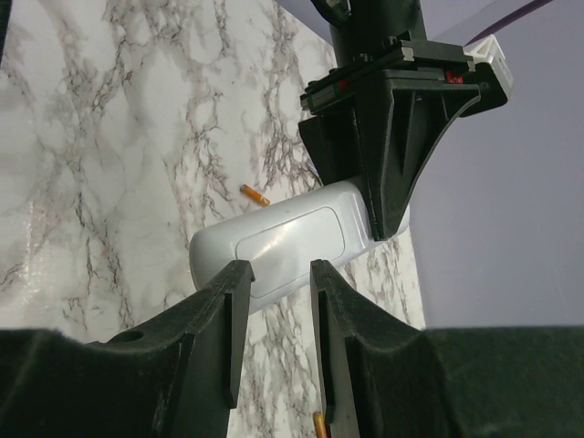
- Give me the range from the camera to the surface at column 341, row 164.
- around 22.3 centimetres
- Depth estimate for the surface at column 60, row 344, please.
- around 3.5 centimetres
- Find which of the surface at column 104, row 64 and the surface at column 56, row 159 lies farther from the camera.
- the surface at column 104, row 64
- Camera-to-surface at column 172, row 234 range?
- around 36.2 centimetres
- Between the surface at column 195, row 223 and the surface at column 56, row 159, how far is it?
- around 13.9 centimetres
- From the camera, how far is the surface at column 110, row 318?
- around 29.9 centimetres
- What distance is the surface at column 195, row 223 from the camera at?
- around 38.6 centimetres
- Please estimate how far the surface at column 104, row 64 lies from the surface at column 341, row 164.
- around 28.4 centimetres
